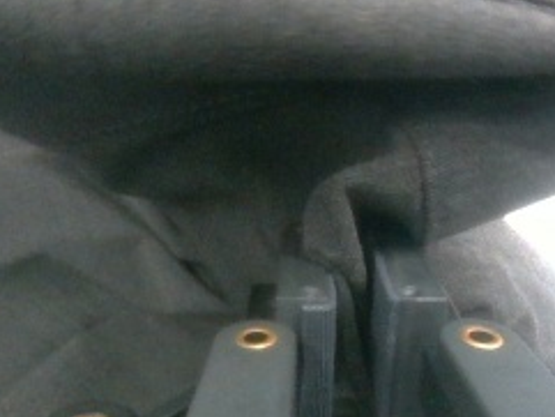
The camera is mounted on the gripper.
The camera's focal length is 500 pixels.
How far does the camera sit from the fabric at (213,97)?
9.1 cm
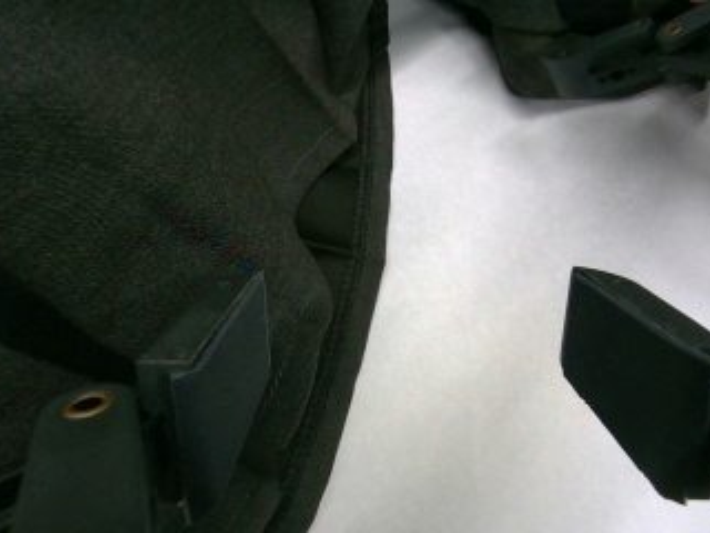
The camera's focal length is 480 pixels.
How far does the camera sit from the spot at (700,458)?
6.7 cm
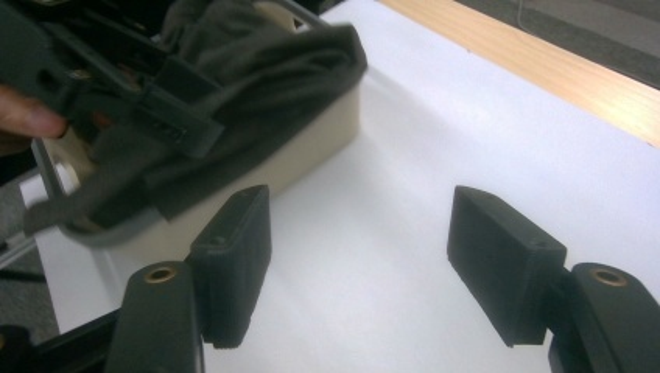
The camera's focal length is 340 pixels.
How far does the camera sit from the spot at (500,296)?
7.6 cm
